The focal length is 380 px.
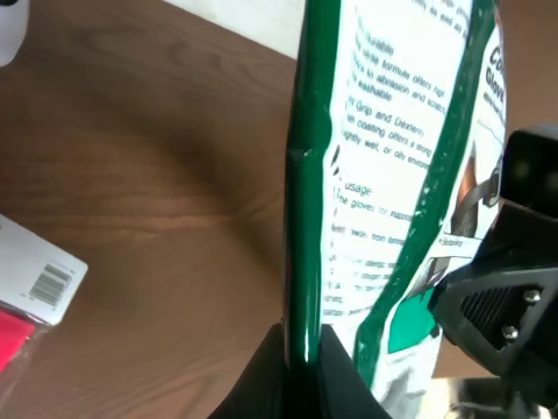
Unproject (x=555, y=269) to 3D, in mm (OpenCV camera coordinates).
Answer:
(137, 30, 178)

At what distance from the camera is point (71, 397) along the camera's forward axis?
344mm

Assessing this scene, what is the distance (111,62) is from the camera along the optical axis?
19.94 inches

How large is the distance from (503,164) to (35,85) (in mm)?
459

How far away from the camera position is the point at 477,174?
15.4cm

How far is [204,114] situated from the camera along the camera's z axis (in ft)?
1.963

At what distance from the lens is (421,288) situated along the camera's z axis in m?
0.160

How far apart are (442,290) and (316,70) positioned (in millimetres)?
133

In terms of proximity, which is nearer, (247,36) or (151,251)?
(151,251)

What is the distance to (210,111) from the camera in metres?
0.613

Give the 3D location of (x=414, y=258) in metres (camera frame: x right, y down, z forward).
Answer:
(0.053, 0.019, 0.144)

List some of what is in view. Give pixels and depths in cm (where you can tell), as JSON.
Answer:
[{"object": "packet", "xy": [391, 175]}, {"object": "white card", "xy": [11, 262], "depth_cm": 33.8}]

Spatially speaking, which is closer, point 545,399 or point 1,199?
point 545,399

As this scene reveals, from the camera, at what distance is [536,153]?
185 mm

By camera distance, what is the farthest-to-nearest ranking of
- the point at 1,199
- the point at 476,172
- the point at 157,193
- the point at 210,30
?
the point at 210,30 → the point at 157,193 → the point at 1,199 → the point at 476,172

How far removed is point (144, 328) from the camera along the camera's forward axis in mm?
414

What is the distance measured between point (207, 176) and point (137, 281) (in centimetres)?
19.1

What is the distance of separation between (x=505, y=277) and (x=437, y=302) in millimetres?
38
